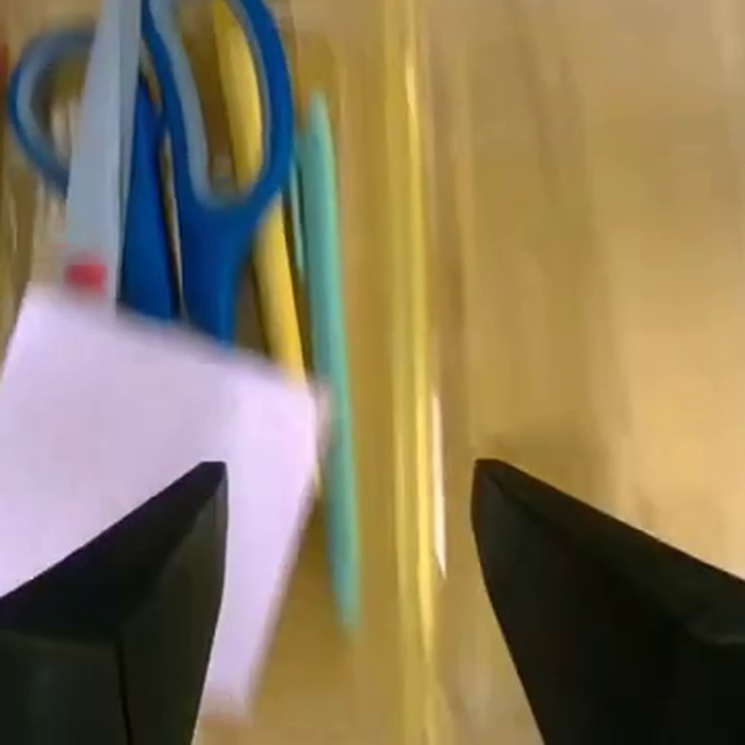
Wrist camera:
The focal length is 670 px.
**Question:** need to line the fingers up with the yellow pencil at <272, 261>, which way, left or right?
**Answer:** left

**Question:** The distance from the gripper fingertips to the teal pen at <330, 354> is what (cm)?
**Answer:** about 7.6 centimetres

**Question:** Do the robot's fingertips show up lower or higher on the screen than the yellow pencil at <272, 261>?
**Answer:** lower

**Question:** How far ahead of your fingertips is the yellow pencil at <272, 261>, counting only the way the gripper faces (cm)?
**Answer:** about 7.9 centimetres

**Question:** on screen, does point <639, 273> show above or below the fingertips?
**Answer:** above

